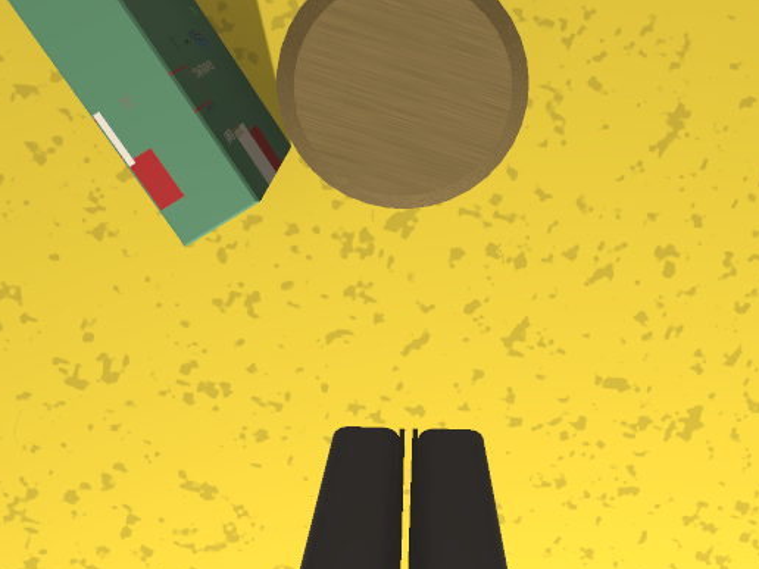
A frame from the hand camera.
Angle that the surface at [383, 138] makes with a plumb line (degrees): 90
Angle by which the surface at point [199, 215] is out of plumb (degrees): 90
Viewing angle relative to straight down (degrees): 20
